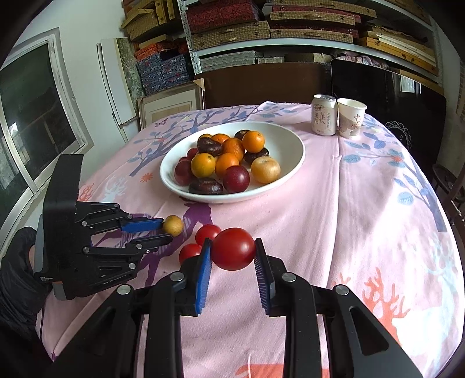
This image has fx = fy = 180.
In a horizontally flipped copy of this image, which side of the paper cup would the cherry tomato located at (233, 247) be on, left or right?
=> right
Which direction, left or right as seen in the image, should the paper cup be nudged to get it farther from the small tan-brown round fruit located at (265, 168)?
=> right
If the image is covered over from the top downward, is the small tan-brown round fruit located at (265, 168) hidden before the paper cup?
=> no
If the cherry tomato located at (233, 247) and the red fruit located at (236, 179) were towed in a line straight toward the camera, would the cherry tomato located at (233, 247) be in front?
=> yes
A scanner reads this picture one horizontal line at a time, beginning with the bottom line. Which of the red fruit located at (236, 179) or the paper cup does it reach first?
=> the red fruit
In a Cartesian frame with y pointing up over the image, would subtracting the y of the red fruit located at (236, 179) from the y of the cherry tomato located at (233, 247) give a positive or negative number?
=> negative
